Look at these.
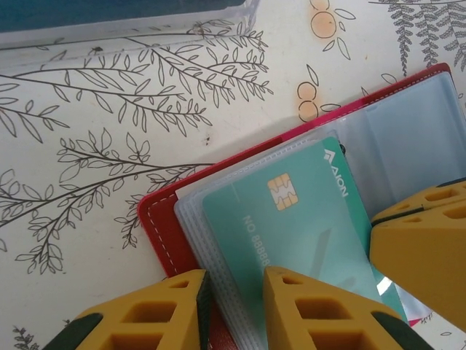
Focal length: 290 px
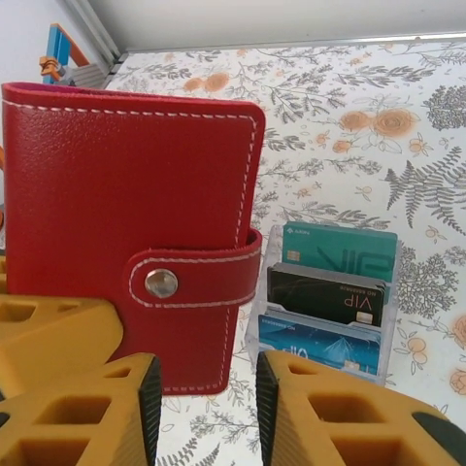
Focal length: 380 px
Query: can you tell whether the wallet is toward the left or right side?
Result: left
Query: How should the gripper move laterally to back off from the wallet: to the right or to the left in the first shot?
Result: left
